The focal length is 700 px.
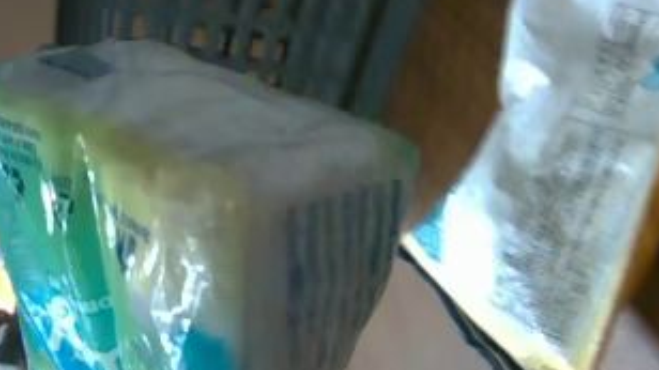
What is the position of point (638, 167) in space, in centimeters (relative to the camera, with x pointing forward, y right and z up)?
(27.6, 11.1, 0.6)

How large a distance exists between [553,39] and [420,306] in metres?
0.25

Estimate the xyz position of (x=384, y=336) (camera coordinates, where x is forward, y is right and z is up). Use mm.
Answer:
(536, 39, -115)

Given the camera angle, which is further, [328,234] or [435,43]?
[435,43]

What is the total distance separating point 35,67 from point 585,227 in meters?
0.23

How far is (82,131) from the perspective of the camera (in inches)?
2.95

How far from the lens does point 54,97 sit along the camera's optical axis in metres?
0.08

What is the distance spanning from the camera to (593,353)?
0.27 metres

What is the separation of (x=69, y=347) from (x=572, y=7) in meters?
0.25

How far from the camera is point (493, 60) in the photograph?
0.45 m

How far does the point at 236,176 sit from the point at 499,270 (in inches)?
9.48

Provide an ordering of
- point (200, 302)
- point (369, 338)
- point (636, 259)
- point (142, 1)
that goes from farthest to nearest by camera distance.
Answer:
point (369, 338) > point (142, 1) > point (636, 259) > point (200, 302)

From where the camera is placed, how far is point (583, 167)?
11.19 inches

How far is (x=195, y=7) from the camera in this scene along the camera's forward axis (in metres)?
0.52

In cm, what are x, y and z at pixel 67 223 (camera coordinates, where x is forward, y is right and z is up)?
(8.0, -3.2, -0.5)

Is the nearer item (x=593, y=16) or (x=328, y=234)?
(x=328, y=234)

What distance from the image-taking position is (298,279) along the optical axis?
7.1cm

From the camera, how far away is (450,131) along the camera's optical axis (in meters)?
0.49

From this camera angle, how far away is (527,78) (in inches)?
11.31

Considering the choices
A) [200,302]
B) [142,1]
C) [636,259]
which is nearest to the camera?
[200,302]

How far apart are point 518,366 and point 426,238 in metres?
0.07

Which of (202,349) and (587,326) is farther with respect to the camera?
(587,326)

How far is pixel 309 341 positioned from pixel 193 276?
0.02 m
